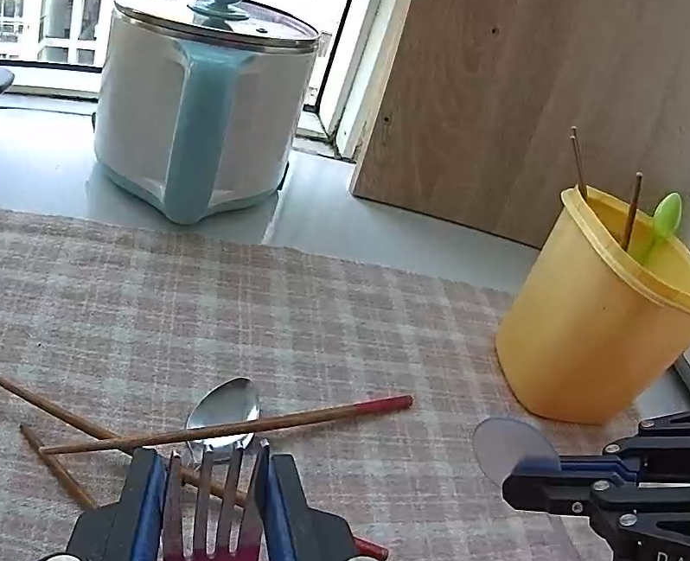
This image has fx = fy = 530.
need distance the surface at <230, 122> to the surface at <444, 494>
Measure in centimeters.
27.7 cm
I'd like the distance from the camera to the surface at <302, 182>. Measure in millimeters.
Somewhere near 515 mm.
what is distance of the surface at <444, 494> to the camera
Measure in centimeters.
Maybe 28.9 cm.
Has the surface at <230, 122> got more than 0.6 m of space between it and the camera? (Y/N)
N
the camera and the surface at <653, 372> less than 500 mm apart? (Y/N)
Y
